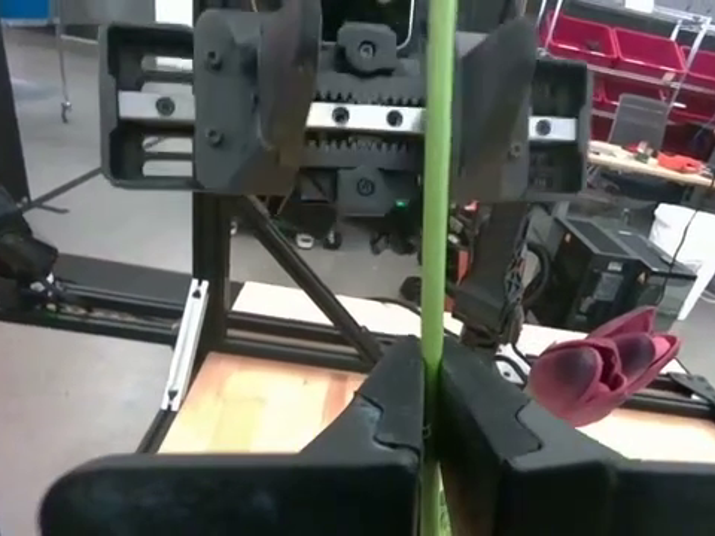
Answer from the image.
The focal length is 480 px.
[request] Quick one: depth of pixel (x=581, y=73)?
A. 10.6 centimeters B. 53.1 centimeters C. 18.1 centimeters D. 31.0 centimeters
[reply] C.
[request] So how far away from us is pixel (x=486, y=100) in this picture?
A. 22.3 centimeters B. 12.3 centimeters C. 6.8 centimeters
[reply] B.
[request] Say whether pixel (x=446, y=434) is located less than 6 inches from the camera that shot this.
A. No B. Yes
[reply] B.
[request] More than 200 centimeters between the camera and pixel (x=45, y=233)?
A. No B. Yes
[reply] B.
